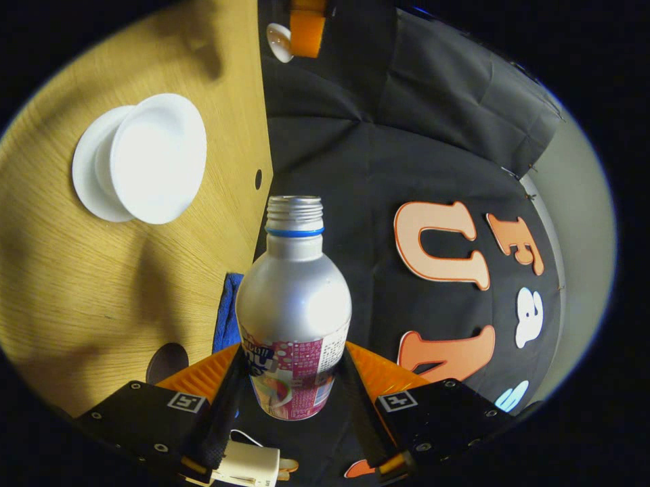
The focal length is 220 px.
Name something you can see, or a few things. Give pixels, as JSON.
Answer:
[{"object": "silver metal water bottle", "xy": [292, 297]}, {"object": "wooden table", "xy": [58, 284]}, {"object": "white ceramic teacup", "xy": [156, 158]}]

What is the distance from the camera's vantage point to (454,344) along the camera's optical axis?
42.1 cm

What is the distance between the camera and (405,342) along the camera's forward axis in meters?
0.429

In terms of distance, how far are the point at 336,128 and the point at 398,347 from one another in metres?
0.818

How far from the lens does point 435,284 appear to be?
0.506 metres

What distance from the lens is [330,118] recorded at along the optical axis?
71.4 cm

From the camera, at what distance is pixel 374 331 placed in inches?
17.58

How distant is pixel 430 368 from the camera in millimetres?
392

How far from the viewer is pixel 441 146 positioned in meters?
0.788

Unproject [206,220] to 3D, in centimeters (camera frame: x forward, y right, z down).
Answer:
(29.0, -17.4, -4.0)

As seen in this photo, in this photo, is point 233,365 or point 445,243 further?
point 445,243

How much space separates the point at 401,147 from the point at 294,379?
883 millimetres

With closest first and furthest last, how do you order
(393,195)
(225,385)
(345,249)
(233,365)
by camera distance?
(225,385)
(233,365)
(345,249)
(393,195)

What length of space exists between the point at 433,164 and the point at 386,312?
2.121 feet

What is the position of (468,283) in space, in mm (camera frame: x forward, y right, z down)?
(512, 415, 119)

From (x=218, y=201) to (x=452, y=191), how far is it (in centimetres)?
75.1

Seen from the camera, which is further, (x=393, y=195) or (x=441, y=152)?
(x=441, y=152)

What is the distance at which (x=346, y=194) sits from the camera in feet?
2.073
